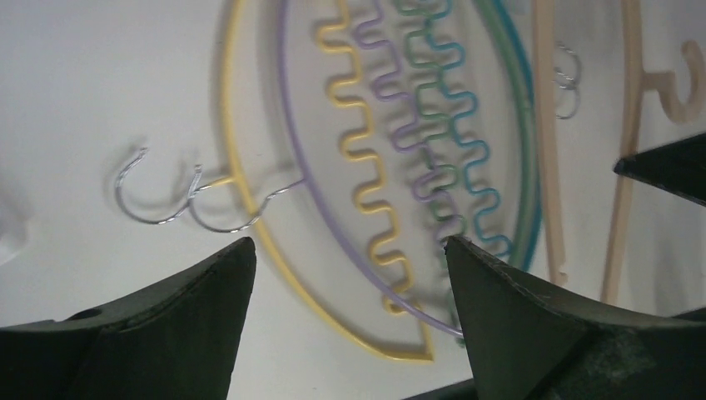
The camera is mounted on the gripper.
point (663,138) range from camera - 45.0 cm
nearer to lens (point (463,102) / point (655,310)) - point (463,102)
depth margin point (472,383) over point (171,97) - 8.9 cm
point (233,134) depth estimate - 27.9 cm
